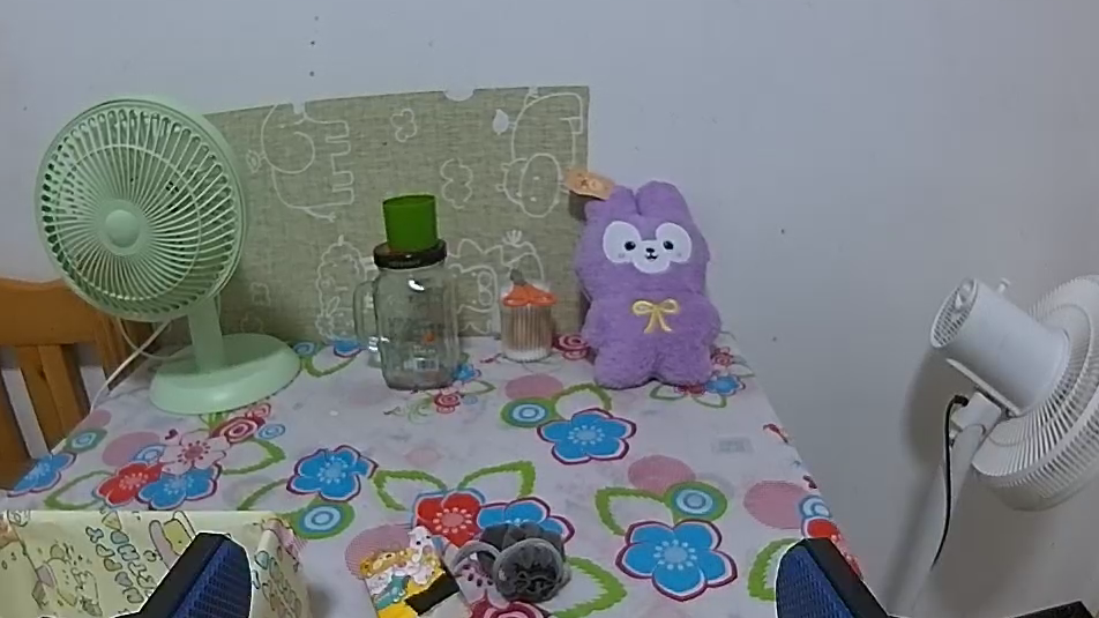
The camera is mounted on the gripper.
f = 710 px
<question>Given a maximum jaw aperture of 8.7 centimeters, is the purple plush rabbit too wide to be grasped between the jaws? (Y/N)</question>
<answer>Y</answer>
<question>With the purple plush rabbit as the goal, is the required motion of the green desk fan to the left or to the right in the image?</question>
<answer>right</answer>
